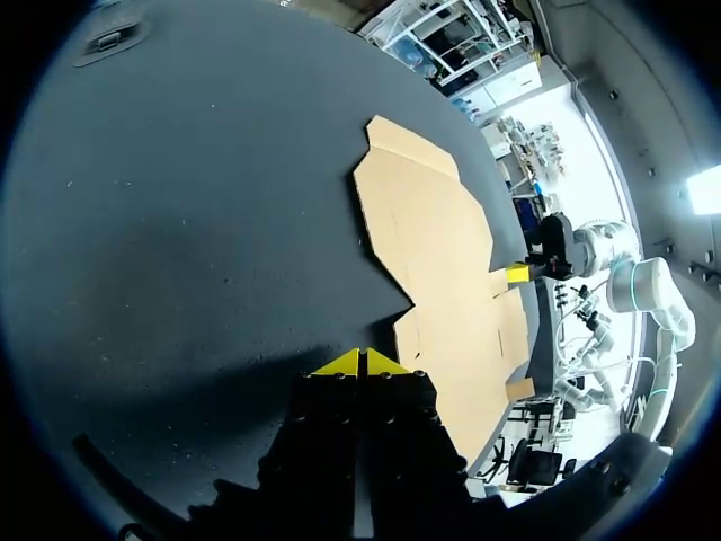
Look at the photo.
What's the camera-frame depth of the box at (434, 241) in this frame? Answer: 212 millimeters
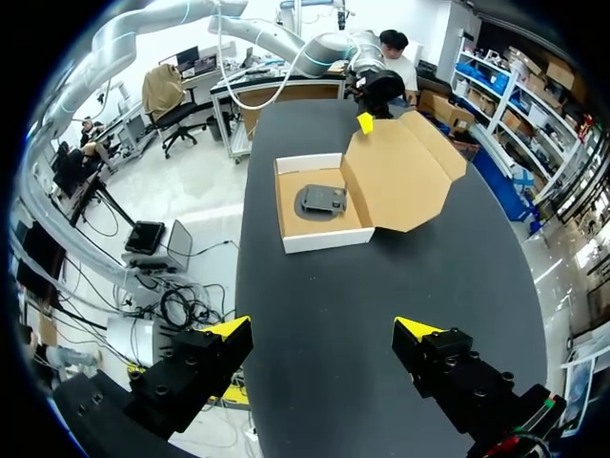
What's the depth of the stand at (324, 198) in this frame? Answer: 352 millimeters
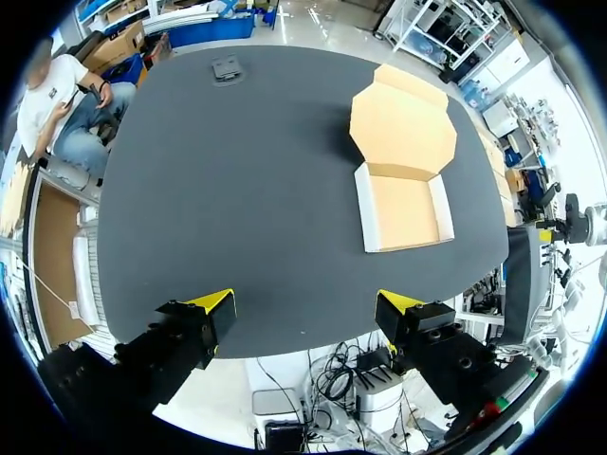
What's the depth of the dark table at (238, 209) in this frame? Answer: 286 millimeters
